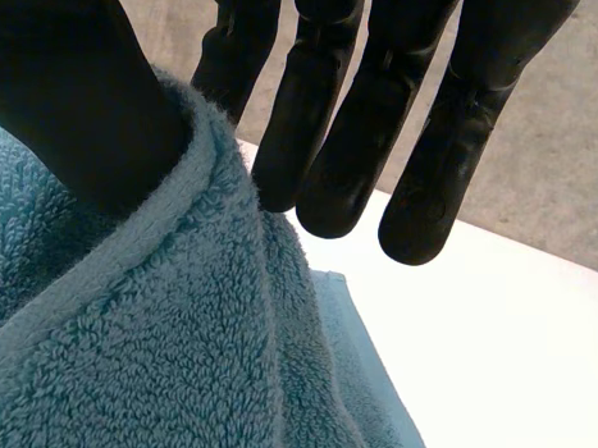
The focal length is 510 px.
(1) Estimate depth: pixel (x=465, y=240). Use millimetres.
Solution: 600 mm or so.
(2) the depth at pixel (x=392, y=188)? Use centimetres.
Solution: Its depth is about 65.3 cm.
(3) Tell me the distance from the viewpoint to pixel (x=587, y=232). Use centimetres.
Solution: I'd say 63.0 cm.
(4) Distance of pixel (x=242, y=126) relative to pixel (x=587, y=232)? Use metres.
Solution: About 0.441 m.
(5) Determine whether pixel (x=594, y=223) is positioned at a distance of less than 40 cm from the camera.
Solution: Nope
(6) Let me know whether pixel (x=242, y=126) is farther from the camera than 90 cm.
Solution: Nope
